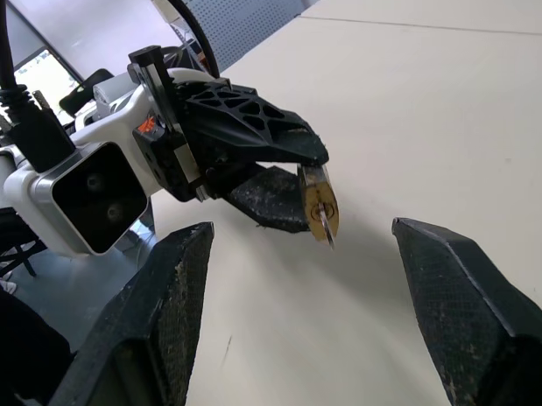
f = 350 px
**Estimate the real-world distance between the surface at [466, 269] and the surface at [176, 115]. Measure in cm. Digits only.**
12.8

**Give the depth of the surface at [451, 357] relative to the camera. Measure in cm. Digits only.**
7.0

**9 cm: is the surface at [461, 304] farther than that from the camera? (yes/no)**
No

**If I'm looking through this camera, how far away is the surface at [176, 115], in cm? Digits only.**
15.2

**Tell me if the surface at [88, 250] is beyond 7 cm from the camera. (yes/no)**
Yes

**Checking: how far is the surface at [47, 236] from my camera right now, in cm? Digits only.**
14.2

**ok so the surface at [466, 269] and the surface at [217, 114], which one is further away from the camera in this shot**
surface at [217, 114]

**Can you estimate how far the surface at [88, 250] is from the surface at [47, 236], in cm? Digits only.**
1.7

